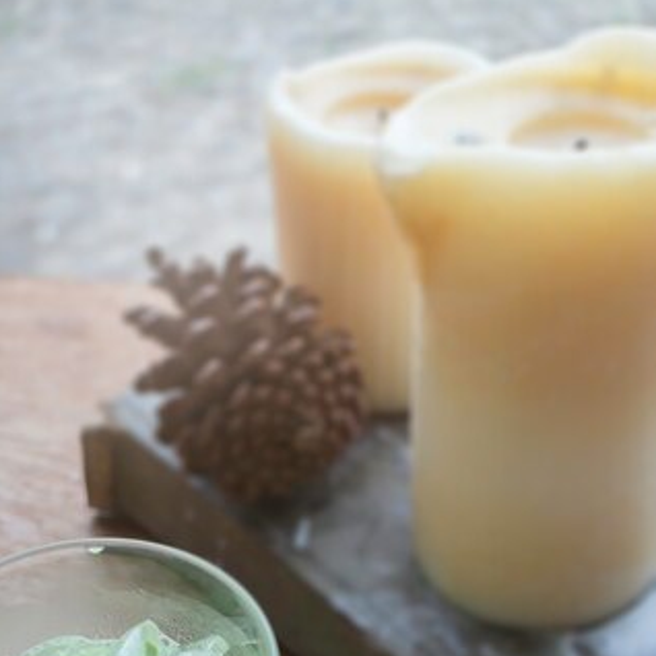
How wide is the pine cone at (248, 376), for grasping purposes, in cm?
about 6.1 cm
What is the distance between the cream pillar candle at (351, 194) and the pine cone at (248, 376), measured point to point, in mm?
about 62 mm
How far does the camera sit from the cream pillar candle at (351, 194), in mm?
about 645 mm
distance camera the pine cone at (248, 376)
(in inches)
about 25.1 in
